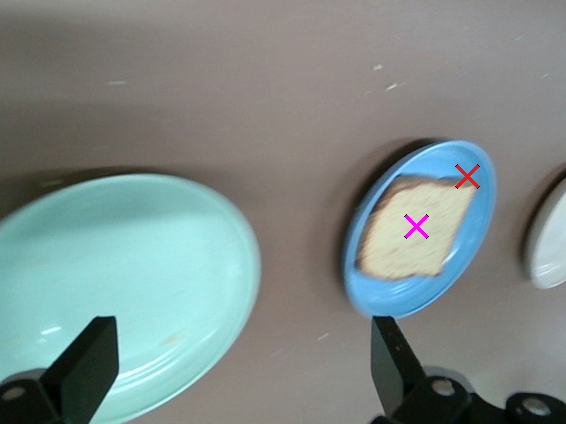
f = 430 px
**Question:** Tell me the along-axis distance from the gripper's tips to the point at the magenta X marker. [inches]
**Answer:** Approx. 9 inches

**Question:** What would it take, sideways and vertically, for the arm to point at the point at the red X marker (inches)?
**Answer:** Right 8 inches; up 1 inch

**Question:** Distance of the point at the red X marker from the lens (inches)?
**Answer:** Approx. 17 inches

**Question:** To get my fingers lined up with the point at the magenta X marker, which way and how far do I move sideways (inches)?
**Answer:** Right 6 inches

